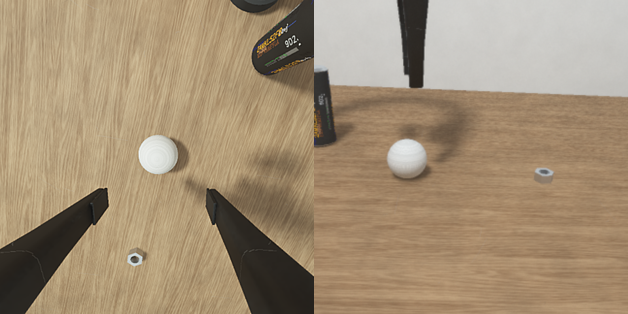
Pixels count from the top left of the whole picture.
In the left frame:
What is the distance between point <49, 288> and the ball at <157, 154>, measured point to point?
About 36.1 cm.

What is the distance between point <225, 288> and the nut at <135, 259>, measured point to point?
About 19.3 cm.

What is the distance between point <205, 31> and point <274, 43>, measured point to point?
About 9.7 cm.

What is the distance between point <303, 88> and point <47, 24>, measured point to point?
About 37.7 cm.

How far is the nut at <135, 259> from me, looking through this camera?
About 32.0 cm.

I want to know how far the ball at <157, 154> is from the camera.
About 21.7 cm.

